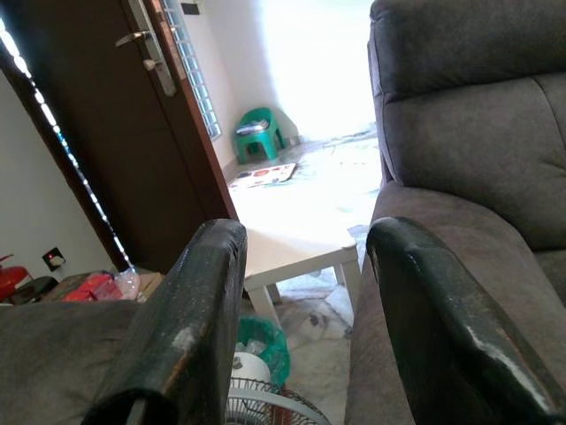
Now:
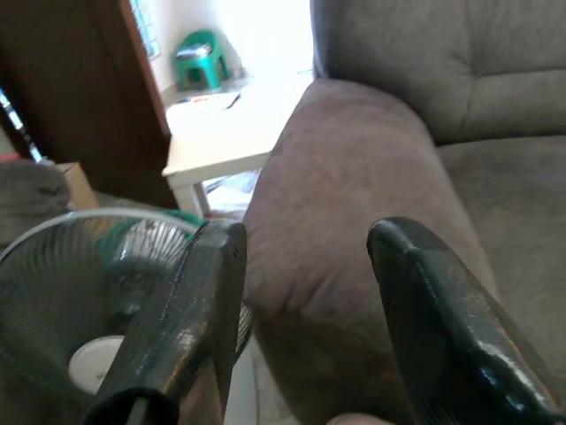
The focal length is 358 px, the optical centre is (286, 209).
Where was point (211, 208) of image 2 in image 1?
[281, 295]
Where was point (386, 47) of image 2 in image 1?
[466, 157]
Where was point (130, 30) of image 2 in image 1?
[203, 141]
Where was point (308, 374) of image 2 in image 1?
out of view
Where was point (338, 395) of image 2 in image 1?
out of view
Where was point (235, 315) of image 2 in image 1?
on the gripper
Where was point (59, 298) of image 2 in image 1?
out of view
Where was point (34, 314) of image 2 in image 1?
out of view
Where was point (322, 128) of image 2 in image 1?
hidden
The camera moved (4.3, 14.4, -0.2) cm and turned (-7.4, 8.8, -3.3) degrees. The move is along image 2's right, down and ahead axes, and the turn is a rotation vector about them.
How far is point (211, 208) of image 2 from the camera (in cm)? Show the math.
In image 1: (281, 295)
Lens distortion: small
Without the rotation = (281, 295) rotated by (7.4, -8.8, 3.3) degrees = (223, 246)
Parallax in y = 246 − 208 = 38 px
Pixels from centre = 246 − 209 = 37 px
Depth = (focal length × move down − pixels from centre × move ahead) / parallax = (358 × 14.4 − 37 × (-0.2)) / 38 = (5155.2 − (-7.4)) / 38 = 5162.6 / 38 = 135.9 cm
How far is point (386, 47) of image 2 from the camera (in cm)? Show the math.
In image 1: (466, 157)
Lens distortion: small
Without the rotation = (466, 157) rotated by (7.4, -8.8, 3.3) degrees = (409, 122)
Parallax in y = 122 − 47 = 75 px
Pixels from centre = 122 − 209 = -87 px
Depth = (focal length × move down − pixels from centre × move ahead) / parallax = (358 × 14.4 − (-87) × (-0.2)) / 75 = (5155.2 − 17.4) / 75 = 5137.8 / 75 = 68.5 cm
